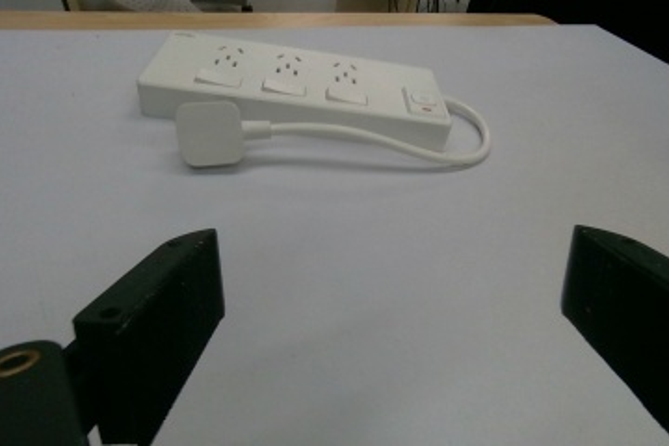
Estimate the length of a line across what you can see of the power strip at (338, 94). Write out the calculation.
Physical size ≈ 21.2 cm
Endpoints: (145, 70), (447, 108)
Apparent size = √((447 − 145)² + (108 − 70)²) = 304 px
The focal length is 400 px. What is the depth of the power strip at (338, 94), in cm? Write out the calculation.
Depth = focal length × physical size / apparent size = 400 × 21.2 / 304 = 27.9 cm
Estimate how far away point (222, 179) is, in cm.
24.3
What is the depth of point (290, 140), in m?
0.280
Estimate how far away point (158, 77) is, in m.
0.263
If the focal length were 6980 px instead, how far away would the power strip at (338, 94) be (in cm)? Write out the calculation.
Depth = focal length × physical size / apparent size = 6980 × 21.2 / 304 = 486.8 cm
